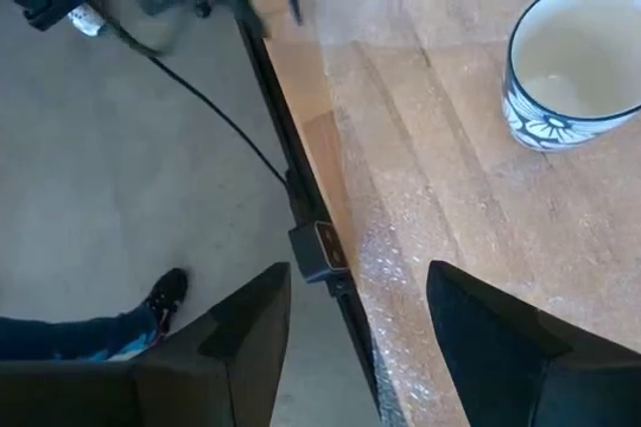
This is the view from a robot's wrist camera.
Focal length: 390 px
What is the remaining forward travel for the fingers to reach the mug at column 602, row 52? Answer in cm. 15.9 centimetres
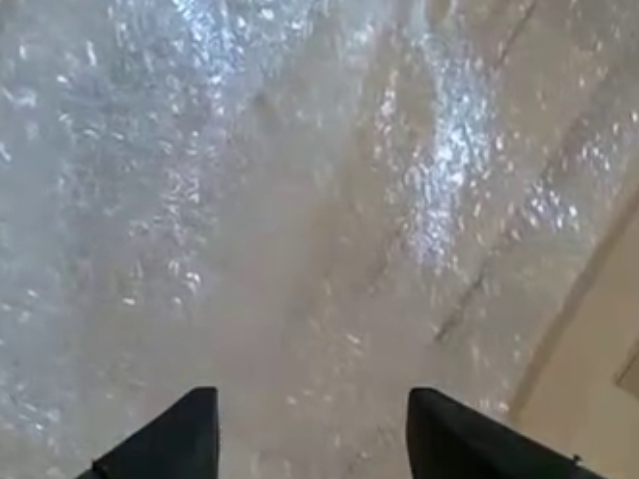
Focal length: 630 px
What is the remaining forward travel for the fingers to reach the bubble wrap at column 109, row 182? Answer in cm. 15.1 centimetres
